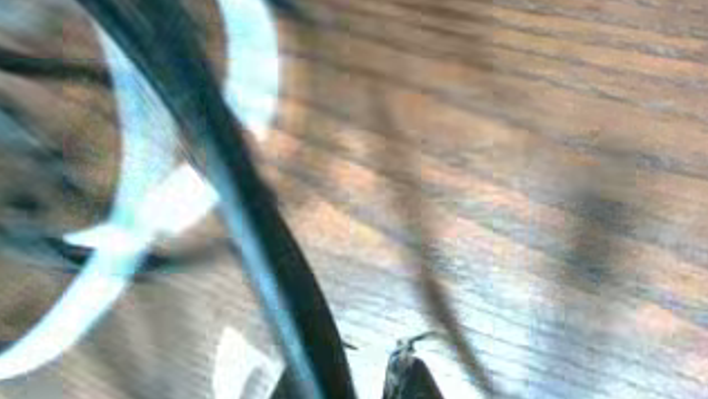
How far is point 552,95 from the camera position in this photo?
219mm

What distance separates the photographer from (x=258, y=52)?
26.7cm

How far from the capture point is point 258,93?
267mm

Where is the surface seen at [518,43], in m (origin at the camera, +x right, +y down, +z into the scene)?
(0.051, -0.048, 0.224)

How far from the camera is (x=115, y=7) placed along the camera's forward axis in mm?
297

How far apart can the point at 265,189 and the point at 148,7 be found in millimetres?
93

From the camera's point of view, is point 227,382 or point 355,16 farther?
point 227,382

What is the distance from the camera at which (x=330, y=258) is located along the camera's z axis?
0.25m

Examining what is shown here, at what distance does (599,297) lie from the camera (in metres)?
0.21

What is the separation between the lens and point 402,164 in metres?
0.24

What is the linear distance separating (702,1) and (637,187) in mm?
55

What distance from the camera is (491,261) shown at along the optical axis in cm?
22.7

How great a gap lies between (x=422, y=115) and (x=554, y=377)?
90 mm

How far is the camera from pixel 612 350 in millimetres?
210

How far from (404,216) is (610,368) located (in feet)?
0.25

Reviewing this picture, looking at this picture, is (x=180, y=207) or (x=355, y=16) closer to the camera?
(x=355, y=16)

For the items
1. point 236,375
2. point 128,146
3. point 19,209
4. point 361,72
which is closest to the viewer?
point 361,72

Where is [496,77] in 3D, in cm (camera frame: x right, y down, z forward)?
(4.4, -3.8, 22.7)

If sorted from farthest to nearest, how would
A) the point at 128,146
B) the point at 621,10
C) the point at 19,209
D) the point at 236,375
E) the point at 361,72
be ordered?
the point at 19,209, the point at 128,146, the point at 236,375, the point at 361,72, the point at 621,10

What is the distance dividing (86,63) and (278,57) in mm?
95

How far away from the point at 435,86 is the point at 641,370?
0.344ft

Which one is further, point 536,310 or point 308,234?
point 308,234

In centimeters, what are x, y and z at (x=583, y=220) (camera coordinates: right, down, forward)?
(6.7, 0.6, 21.5)
